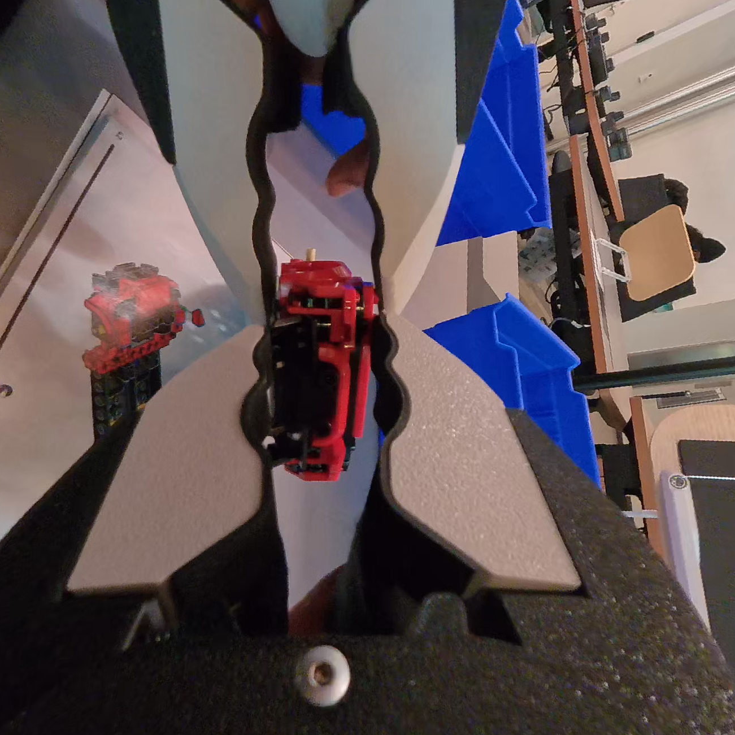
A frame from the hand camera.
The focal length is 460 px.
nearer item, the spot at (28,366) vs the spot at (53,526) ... The spot at (53,526)
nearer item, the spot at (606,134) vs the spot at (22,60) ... The spot at (22,60)
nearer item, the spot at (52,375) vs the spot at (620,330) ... The spot at (52,375)
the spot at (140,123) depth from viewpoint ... 194 mm
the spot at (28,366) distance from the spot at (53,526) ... 106 mm
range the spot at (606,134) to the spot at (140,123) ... 2481 mm
